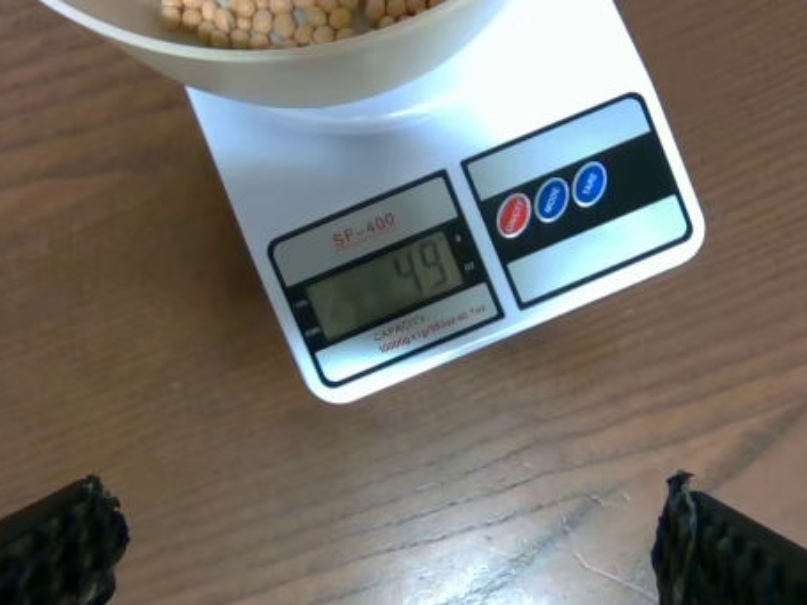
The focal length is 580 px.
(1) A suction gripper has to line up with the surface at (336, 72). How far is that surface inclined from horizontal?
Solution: Approx. 79 deg
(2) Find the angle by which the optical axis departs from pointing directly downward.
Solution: Approx. 6 deg
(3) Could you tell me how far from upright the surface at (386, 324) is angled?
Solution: Approx. 83 deg
